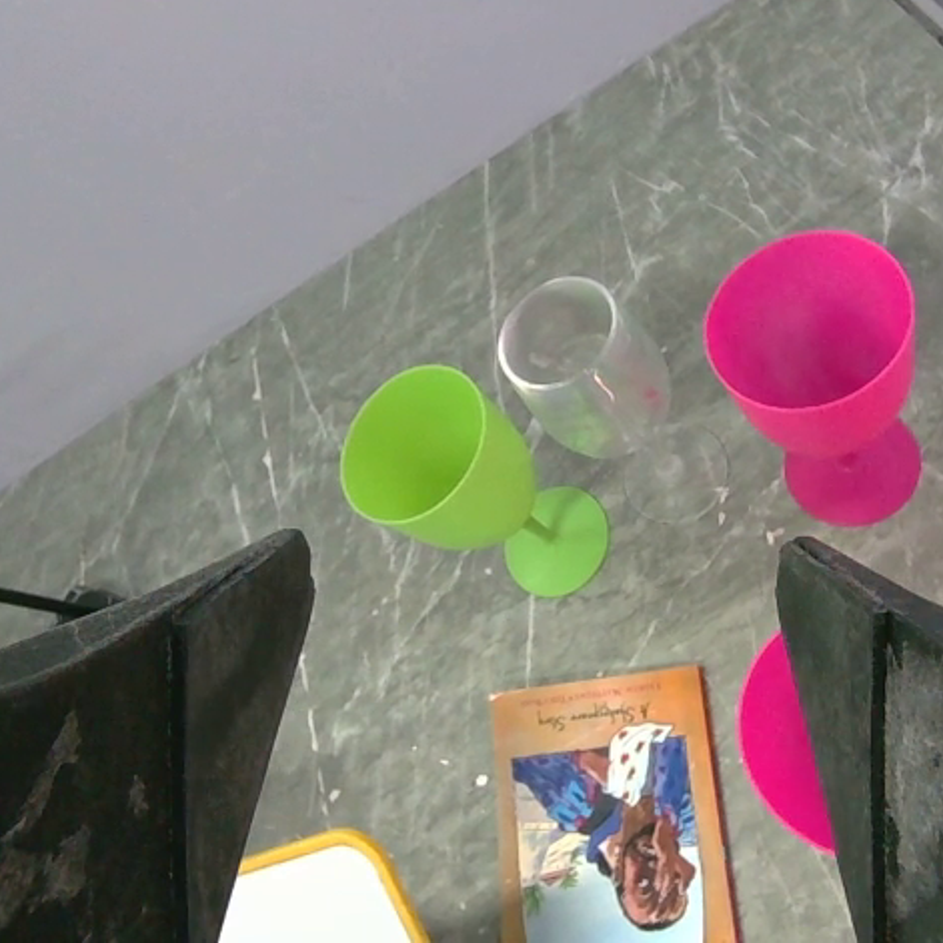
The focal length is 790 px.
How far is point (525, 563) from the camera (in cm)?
51.7
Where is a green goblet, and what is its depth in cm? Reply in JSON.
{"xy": [435, 463], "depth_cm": 43.7}
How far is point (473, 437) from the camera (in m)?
0.43
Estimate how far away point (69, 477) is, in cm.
77.5
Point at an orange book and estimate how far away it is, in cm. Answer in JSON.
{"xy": [613, 853], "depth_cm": 42.1}
